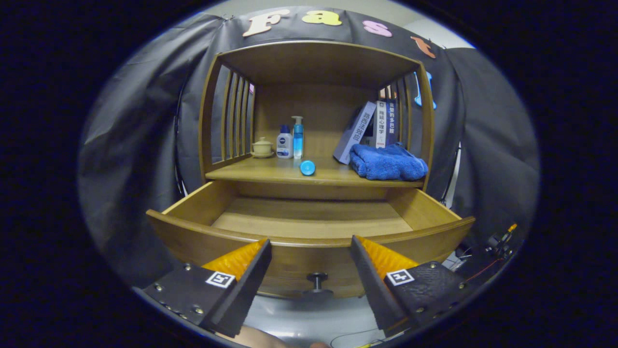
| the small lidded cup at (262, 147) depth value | 55 cm. |
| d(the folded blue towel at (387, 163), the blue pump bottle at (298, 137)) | 37 cm. |
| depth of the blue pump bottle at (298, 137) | 57 cm. |
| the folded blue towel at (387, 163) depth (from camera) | 31 cm. |
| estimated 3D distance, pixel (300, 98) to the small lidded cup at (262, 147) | 29 cm. |
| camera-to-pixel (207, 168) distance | 33 cm. |
